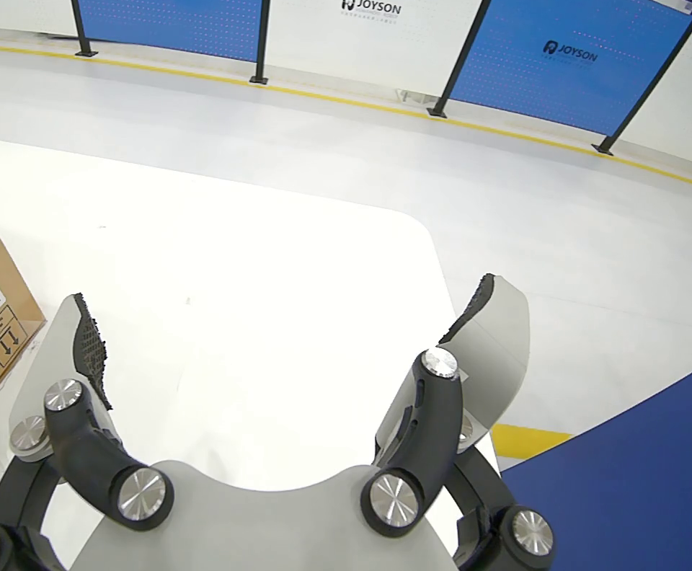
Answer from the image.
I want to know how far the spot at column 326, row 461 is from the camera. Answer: I'd estimate 28.6 centimetres.
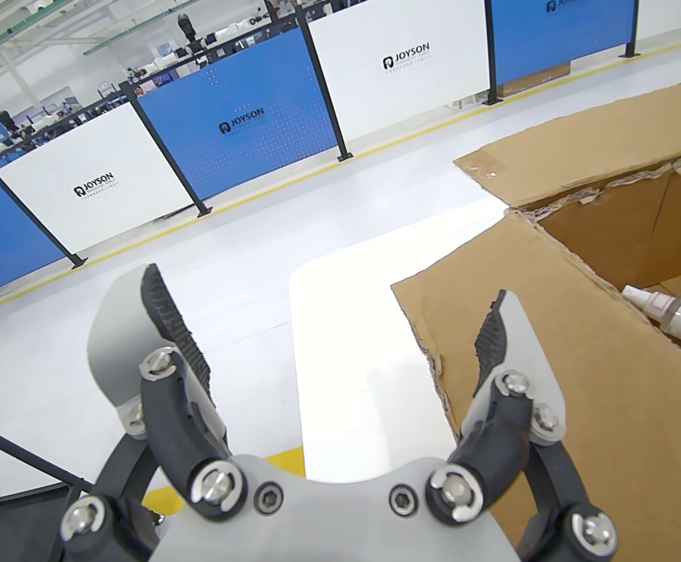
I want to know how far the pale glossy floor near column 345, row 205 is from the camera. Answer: I'd estimate 223.7 centimetres.
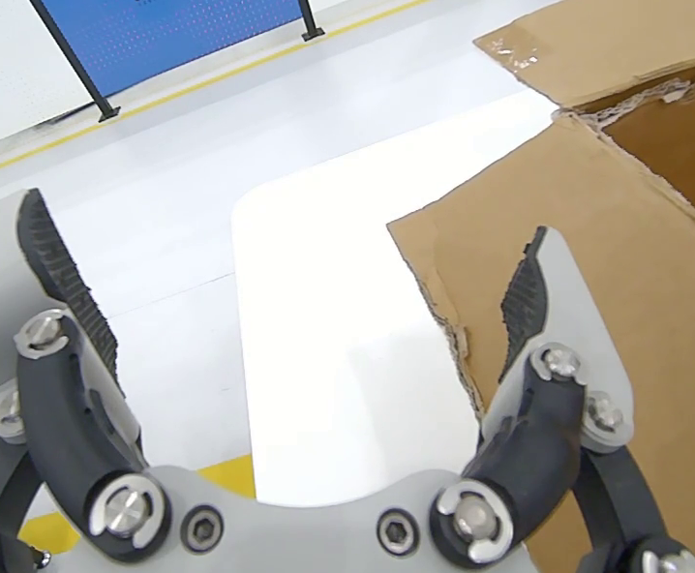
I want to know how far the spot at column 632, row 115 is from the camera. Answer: I'd estimate 27.9 centimetres.
